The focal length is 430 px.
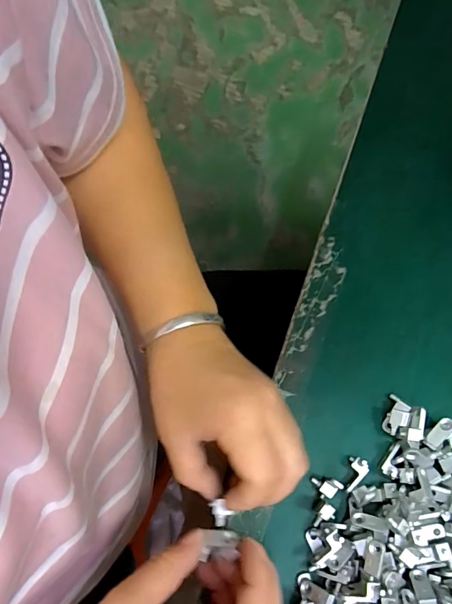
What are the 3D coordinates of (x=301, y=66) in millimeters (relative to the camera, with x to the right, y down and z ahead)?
(219, -634, 1390)

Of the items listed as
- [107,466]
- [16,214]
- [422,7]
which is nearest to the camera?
[16,214]

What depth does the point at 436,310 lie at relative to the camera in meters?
0.304

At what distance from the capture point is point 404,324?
0.301 m

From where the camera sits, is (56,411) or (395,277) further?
(395,277)

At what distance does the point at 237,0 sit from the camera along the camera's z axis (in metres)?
1.508

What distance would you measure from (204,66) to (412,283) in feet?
4.184

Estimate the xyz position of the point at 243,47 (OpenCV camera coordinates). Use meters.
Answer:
(0.056, -0.706, 1.448)

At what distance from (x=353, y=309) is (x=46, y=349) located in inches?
8.25

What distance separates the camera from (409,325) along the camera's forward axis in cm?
30.1

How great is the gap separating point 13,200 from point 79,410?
0.098 meters

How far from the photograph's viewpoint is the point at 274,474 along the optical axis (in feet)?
0.693

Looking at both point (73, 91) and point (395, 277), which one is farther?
point (395, 277)

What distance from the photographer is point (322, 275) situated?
32.3cm

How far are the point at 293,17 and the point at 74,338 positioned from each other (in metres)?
1.505

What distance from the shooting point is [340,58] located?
1.375 m

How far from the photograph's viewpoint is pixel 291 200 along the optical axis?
1208 mm

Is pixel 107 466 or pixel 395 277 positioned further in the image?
pixel 395 277

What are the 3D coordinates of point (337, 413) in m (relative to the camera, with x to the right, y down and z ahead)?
(0.077, 0.080, 0.285)

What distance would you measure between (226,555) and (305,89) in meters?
1.344

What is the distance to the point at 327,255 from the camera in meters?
0.328

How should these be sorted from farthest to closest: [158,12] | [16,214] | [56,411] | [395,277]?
[158,12] > [395,277] > [56,411] > [16,214]

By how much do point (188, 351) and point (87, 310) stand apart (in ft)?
0.194
